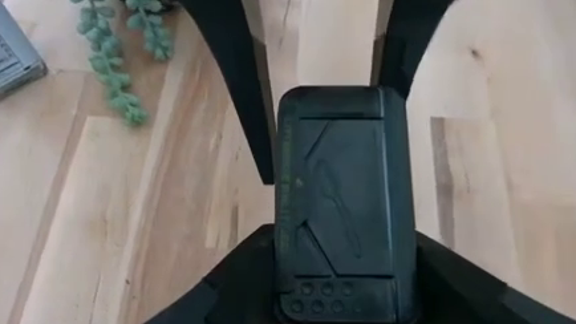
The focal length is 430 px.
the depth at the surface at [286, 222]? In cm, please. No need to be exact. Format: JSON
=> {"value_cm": 9}
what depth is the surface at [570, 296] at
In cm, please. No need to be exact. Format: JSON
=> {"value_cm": 23}
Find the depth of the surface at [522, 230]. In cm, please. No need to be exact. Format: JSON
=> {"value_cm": 25}
